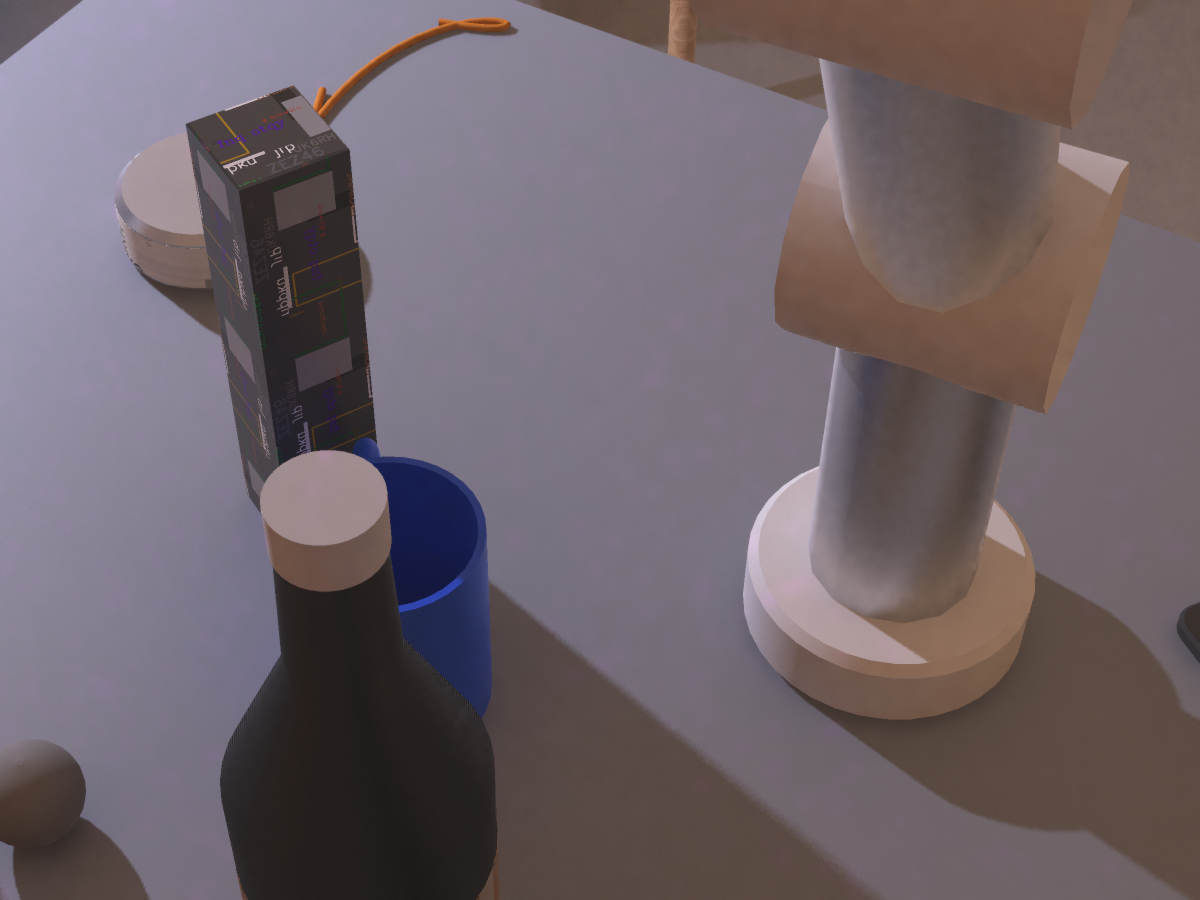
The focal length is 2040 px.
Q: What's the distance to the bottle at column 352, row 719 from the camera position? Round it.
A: 20 inches
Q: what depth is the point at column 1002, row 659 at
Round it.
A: 32 inches
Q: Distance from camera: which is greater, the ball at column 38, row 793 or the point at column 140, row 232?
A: the point at column 140, row 232
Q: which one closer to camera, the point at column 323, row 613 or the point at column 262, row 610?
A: the point at column 323, row 613
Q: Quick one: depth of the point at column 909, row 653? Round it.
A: 31 inches
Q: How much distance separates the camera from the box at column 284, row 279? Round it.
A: 29 inches
